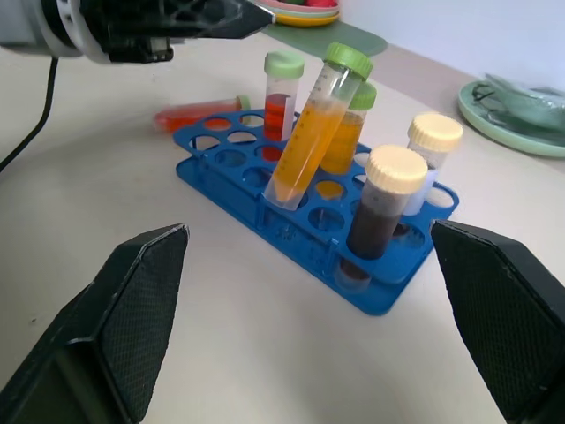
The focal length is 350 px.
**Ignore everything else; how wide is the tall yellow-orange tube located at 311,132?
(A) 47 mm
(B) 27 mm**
(B) 27 mm

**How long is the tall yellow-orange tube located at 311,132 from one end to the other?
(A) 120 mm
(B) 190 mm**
(A) 120 mm

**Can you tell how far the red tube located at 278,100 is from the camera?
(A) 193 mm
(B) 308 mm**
(B) 308 mm

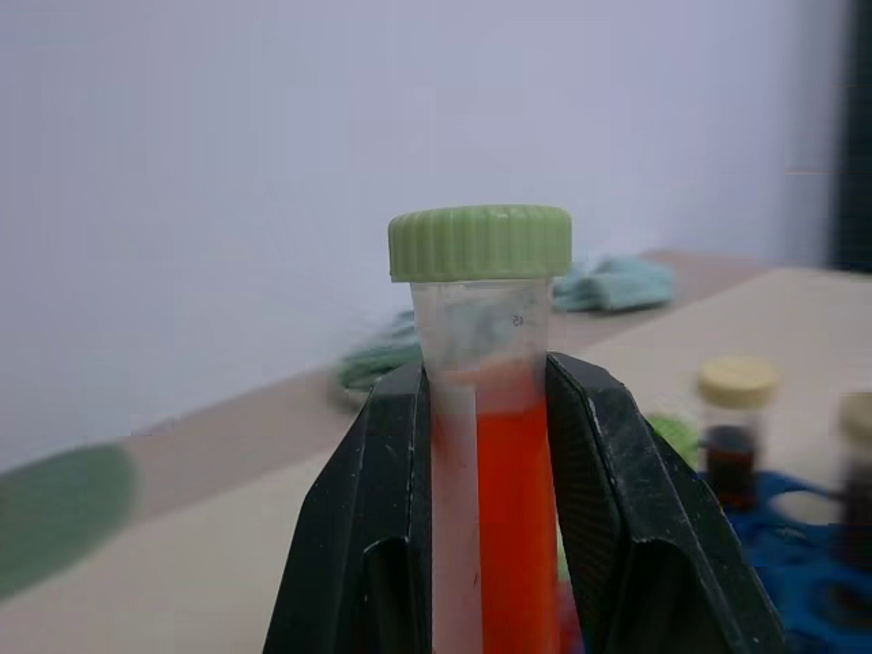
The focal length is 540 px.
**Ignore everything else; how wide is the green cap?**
11 mm.

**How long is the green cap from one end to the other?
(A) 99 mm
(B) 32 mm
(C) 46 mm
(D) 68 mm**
(B) 32 mm

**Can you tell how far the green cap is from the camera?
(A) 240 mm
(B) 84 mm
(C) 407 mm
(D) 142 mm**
(B) 84 mm

